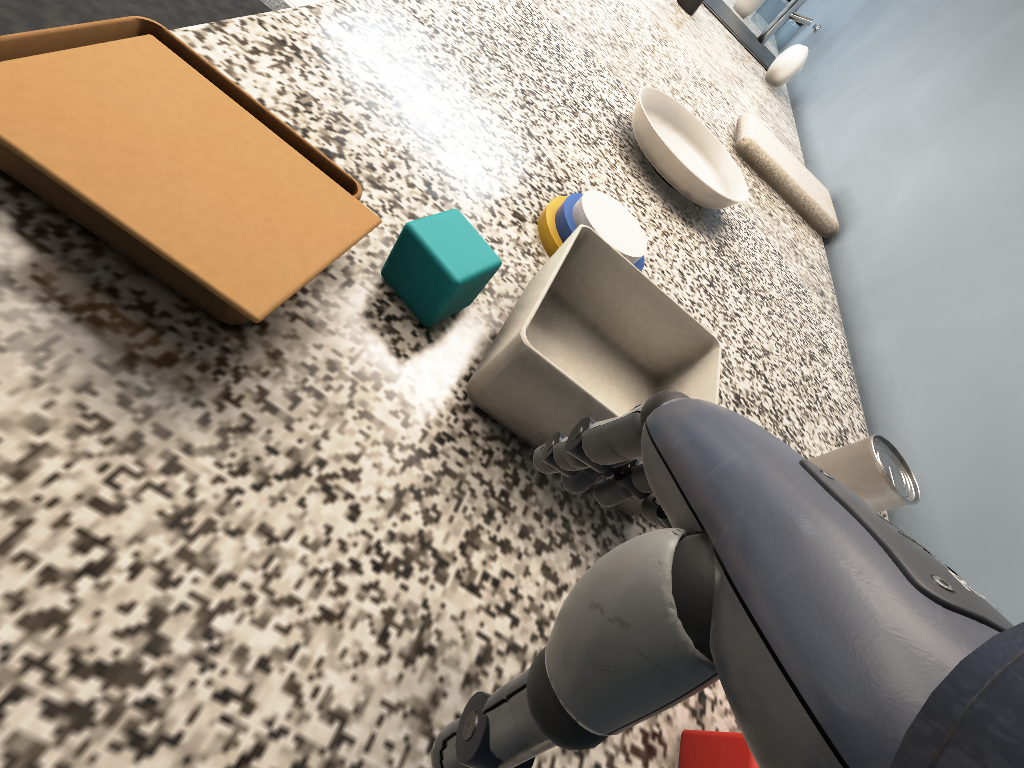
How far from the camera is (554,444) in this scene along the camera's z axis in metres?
0.200

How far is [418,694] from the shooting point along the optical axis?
8.40 inches

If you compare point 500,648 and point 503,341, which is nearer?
point 500,648

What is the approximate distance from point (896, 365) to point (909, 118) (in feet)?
2.552

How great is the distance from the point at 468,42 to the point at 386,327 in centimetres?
45.2

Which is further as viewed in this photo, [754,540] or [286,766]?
[286,766]

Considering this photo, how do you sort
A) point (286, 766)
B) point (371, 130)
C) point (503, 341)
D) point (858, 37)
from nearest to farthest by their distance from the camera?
1. point (286, 766)
2. point (503, 341)
3. point (371, 130)
4. point (858, 37)

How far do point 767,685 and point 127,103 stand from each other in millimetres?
302

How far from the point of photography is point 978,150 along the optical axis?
83.3cm

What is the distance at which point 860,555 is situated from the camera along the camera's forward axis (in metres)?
0.074

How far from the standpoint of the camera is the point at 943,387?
0.612m

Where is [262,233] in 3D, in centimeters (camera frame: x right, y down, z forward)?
(-11.4, -6.9, 21.7)

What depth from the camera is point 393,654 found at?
216mm

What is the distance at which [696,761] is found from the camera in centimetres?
25.5

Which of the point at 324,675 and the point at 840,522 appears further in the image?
the point at 324,675

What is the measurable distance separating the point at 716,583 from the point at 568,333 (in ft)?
1.048

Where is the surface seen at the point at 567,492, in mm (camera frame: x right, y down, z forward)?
(37, 72, 315)

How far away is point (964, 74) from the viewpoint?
101.4cm

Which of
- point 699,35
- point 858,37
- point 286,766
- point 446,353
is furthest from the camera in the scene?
point 858,37

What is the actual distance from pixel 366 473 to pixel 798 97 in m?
2.292

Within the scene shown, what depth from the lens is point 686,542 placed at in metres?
0.094

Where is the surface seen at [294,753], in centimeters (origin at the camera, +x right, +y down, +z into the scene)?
(-8.3, 14.1, 18.2)

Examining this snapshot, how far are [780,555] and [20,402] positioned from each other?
262mm
